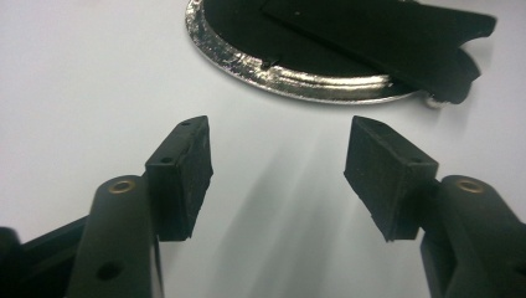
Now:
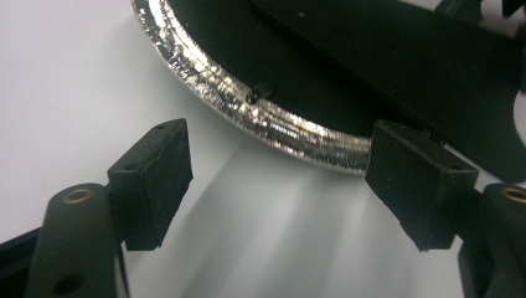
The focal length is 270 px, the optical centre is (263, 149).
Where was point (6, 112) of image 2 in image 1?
[86, 97]
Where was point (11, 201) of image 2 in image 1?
[101, 156]
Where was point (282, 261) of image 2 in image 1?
[306, 179]
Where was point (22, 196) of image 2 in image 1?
[108, 152]
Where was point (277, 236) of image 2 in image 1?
[301, 161]
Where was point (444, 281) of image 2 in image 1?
hidden
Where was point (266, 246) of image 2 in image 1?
[292, 169]
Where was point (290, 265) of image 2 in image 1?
[314, 181]
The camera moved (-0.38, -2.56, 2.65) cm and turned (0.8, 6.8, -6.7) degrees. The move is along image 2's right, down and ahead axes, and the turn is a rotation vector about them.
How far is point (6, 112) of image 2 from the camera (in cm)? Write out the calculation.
Same point in image 1: (86, 97)
Lens distortion: small
Corrected for the turn = (86, 97) rotated by (-0.8, -6.8, 6.7) degrees = (45, 72)
Shift in y = 72 - 112 = -40 px
Pixels from centre = 72 - 149 = -77 px
Depth = (focal length × move down - pixels from centre × move ahead) / shift = (270 × (-2.56) - (-77) × 2.65) / (-40) = (-691.2 - (-204.05)) / (-40) = -487.15 / (-40) = 12.2 cm
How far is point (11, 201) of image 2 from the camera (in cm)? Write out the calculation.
Same point in image 1: (101, 156)
Lens distortion: small
Corrected for the turn = (101, 156) rotated by (-0.8, -6.8, 6.7) degrees = (54, 138)
Shift in y = 138 - 201 = -63 px
Pixels from centre = 138 - 149 = -11 px
Depth = (focal length × move down - pixels from centre × move ahead) / shift = (270 × (-2.56) - (-11) × 2.65) / (-63) = (-691.2 - (-29.15)) / (-63) = -662.05 / (-63) = 10.5 cm
